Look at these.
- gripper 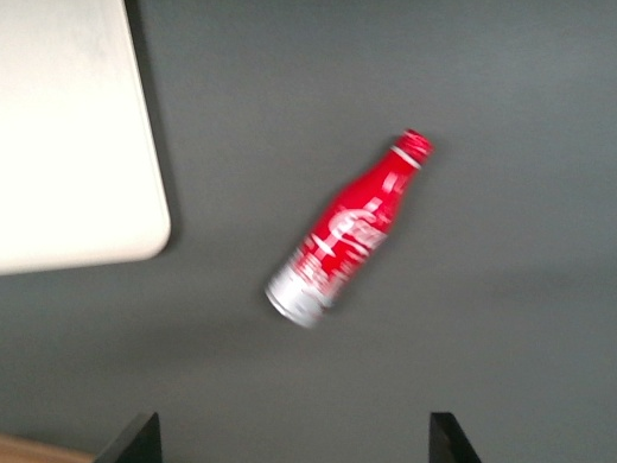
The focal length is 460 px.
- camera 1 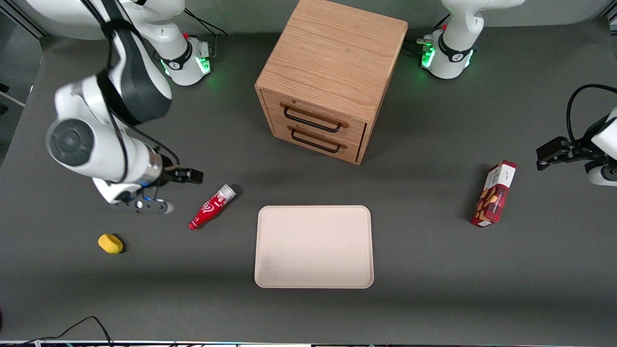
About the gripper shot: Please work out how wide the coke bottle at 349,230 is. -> To grasp the coke bottle at 349,230, the gripper must open about 5.4 centimetres.
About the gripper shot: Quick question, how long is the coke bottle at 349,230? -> At its longest, the coke bottle at 349,230 measures roughly 18.9 centimetres.
